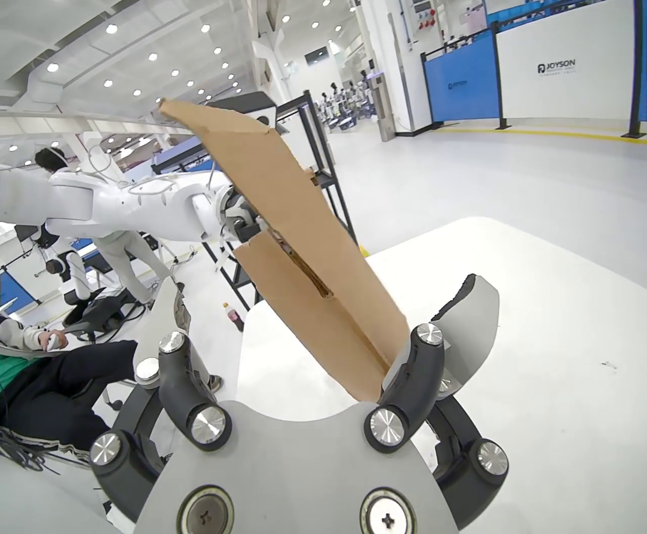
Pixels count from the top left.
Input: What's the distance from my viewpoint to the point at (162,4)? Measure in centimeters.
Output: Estimated at 331.7 centimeters.
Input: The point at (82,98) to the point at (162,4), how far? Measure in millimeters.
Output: Roughly 2312 millimeters.
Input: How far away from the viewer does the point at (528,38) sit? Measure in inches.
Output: 85.3 inches, roughly.
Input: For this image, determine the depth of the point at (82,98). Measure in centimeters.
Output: About 418.9 centimeters from the camera.
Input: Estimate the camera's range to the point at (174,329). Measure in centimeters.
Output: Looks like 9.1 centimeters.
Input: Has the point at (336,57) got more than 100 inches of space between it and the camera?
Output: yes
